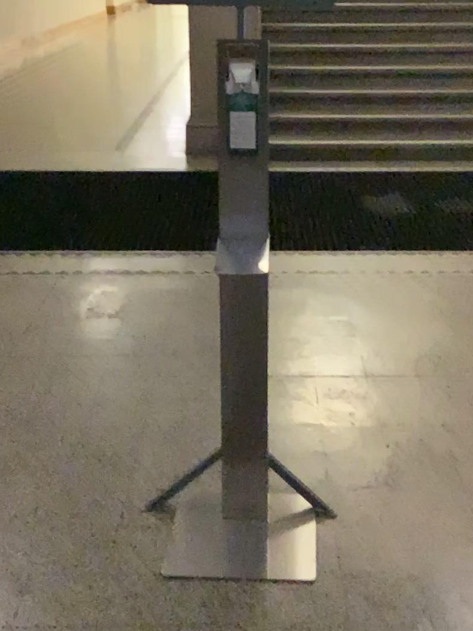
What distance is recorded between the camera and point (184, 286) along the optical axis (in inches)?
184

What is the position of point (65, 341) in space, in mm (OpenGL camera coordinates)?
(-705, -104, -4040)

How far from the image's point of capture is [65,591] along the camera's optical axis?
8.22 feet

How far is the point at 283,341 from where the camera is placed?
403cm

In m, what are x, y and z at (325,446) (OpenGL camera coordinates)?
(0.29, -0.42, -3.20)

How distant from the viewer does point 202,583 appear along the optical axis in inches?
99.6

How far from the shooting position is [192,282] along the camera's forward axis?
4.72m

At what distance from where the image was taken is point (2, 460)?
3.13 m

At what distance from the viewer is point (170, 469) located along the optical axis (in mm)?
3085

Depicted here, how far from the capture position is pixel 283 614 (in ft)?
7.90

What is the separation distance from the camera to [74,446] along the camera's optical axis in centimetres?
322
